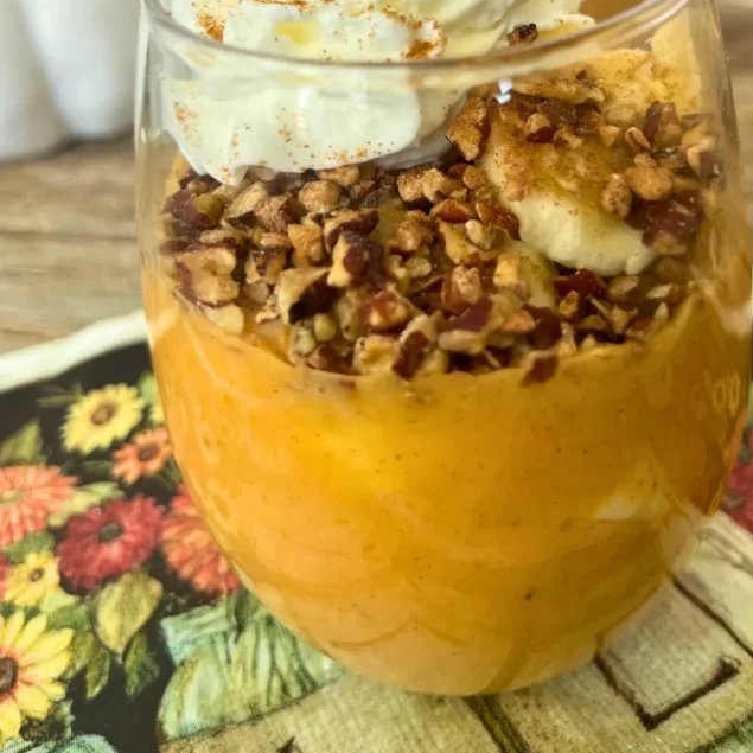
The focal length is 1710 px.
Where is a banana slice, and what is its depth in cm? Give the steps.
Location: (576, 161)
Opposite edges: (553, 259), (604, 55)
Apparent span = √((604 - 553)² + (259 - 55)²) = 210 px
Physical span ≈ 3.1 cm
Depth = focal length · physical span / apparent span = 1710 · 3.1 / 210 = 25.2 cm
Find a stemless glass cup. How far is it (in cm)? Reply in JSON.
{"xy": [514, 378], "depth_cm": 23.9}
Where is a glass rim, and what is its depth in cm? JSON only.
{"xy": [486, 62], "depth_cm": 23.4}
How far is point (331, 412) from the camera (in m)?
0.244
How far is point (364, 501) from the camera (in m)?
0.248
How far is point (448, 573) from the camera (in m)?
0.253
